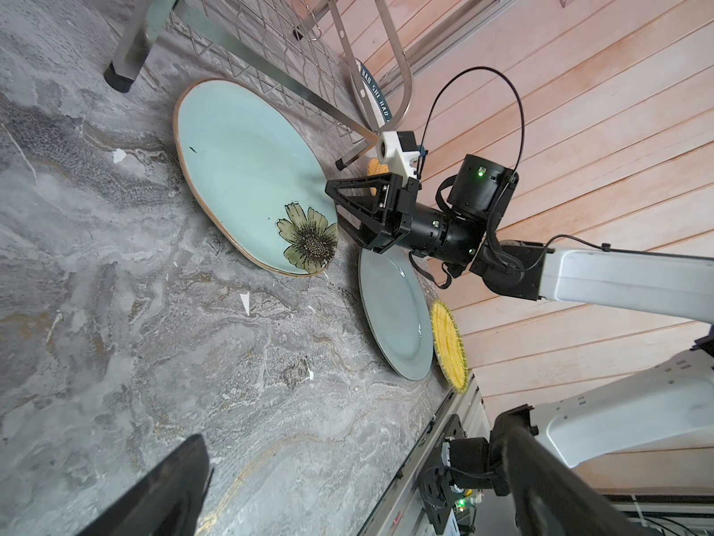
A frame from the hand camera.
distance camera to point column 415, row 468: 38.6 cm
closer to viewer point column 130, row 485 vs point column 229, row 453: point column 130, row 485
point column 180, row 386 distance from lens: 19.4 cm
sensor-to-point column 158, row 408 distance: 18.0 cm
